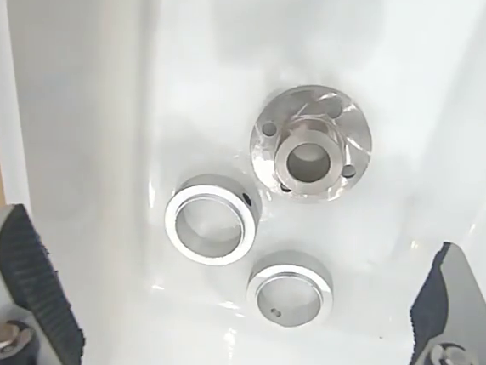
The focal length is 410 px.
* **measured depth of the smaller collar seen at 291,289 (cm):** 24
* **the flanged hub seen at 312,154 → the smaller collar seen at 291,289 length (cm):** 9
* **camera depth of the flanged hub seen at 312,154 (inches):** 7
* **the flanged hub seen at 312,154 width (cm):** 5
